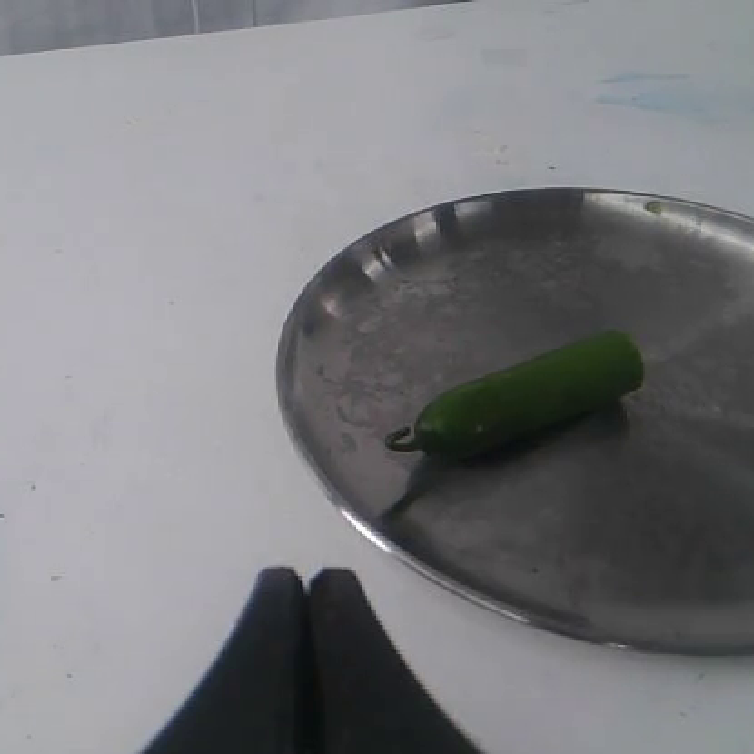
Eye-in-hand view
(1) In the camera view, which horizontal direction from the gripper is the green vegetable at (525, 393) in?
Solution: Right
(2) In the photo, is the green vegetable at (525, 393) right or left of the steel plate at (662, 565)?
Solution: Left
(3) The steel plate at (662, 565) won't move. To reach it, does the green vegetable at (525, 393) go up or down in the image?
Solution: Down
